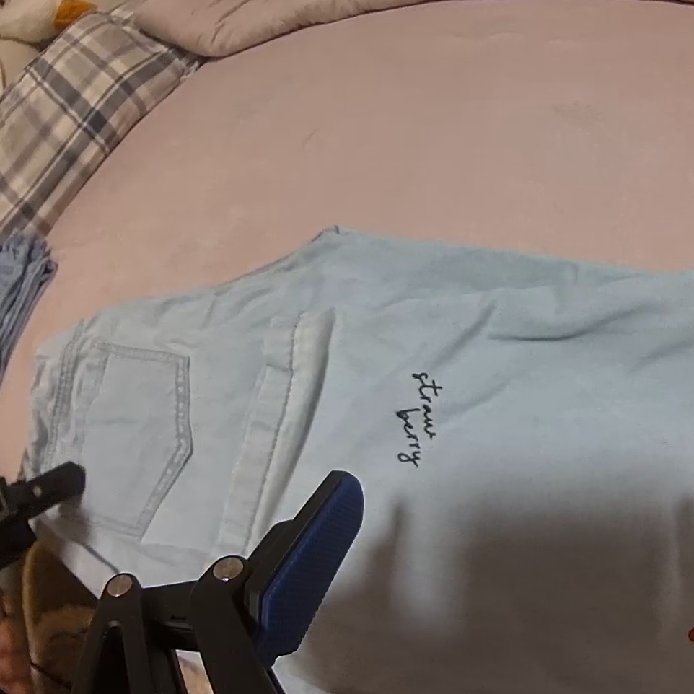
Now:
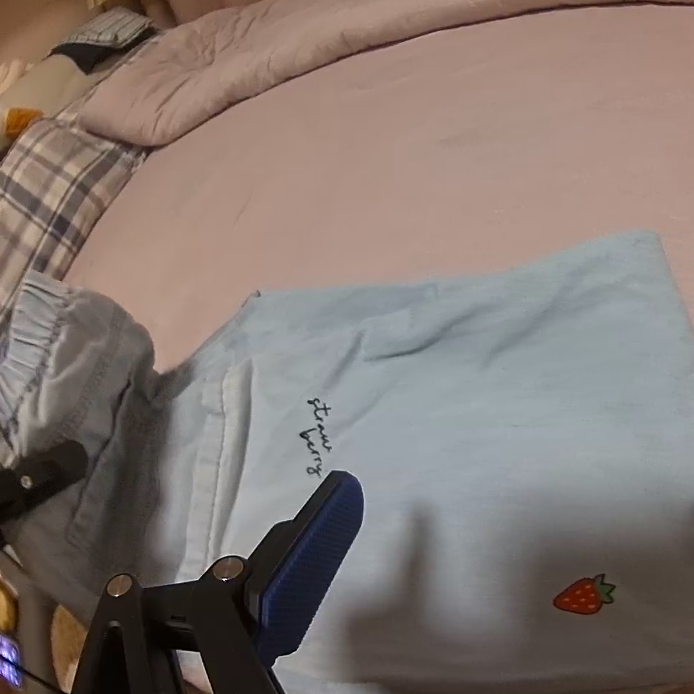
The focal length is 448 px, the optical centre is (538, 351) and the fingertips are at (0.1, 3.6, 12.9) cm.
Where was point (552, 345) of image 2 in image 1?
out of view
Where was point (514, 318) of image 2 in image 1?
[678, 326]
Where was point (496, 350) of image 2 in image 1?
[650, 357]
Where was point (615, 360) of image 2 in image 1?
out of view
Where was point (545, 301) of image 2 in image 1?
out of view
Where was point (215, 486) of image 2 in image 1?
[268, 459]
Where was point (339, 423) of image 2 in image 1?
[449, 407]
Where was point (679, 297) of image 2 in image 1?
out of view
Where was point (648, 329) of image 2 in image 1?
out of view
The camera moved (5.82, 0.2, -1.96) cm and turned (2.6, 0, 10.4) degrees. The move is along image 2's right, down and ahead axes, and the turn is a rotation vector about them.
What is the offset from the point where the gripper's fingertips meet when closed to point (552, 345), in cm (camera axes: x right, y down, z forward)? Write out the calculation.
Same point in image 1: out of view, so can't triangulate
Depth ≈ 17.5 cm
Right of the camera = (x - centre x) × depth / focal length = (552 - 538) × 17.5 / 448 = 0.5 cm
Down from the camera = (y - centre y) × depth / focal length = (345 - 351) × 17.5 / 448 = -0.2 cm
From the fingertips = (right, down, depth) - fingertips = (0.5, -0.2, 17.5) - (0.1, 3.6, 12.9) = (0.4, -3.8, 4.6) cm
Would closing now pinch that exact spot? no
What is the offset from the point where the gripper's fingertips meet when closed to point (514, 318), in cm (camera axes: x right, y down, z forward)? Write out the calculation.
Same point in image 1: (678, 326)
Lens distortion: small
Without the rotation = (678, 326) rotated by (-2.6, 0, -10.4) degrees = (673, 321)
Disparity in x = 673 - 514 = 159 px
Pixels from centre = 673 - 538 = 135 px
Depth = (focal length × move right - pixels from centre × move ahead) / disparity = (448 × 5.82 - 135 × (-1.96)) / 159 = (2607.36 - (-264.6)) / 159 = 2871.96 / 159 = 18.1 cm
Right of the camera = (x - centre x) × depth / focal length = (514 - 538) × 18.1 / 448 = -1.0 cm
Down from the camera = (y - centre y) × depth / focal length = (318 - 351) × 18.1 / 448 = -1.3 cm
From the fingertips = (right, down, depth) - fingertips = (-1.0, -1.3, 18.1) - (0.1, 3.6, 12.9) = (-1.1, -4.9, 5.2) cm
Would closing now pinch that exact spot? no
